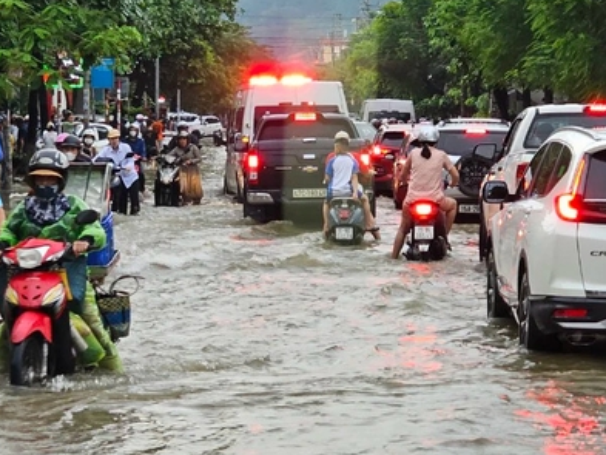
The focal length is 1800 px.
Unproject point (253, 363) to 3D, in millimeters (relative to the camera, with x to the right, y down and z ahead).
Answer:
(-350, 964, 12780)

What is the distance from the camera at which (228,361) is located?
12879 millimetres

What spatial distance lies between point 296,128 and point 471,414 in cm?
1825

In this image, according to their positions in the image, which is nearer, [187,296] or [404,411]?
[404,411]

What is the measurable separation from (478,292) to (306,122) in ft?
36.9

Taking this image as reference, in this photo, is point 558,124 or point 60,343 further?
point 558,124

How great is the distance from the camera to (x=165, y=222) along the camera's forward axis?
29703 mm

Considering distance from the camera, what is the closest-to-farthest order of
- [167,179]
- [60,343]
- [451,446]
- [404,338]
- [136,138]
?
1. [451,446]
2. [60,343]
3. [404,338]
4. [167,179]
5. [136,138]

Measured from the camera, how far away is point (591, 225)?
1201 cm

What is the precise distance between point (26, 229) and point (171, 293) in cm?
686

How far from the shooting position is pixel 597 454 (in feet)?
30.4

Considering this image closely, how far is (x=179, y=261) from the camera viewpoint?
21.7 meters

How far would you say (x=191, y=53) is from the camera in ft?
244

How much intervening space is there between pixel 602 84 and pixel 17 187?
15.2 m

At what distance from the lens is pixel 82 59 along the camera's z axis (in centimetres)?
3420

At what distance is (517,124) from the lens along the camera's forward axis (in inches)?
804

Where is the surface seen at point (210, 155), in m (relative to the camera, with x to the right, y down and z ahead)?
(-3.81, -2.98, 74.00)

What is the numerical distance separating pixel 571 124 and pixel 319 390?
9106mm

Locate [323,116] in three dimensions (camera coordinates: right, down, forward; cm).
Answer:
(32, -176, 2863)

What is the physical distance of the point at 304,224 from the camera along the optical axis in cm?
2836

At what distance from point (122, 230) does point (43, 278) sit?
54.4 ft

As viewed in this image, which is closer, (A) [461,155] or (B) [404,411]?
(B) [404,411]

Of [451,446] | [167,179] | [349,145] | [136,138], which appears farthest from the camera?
[136,138]
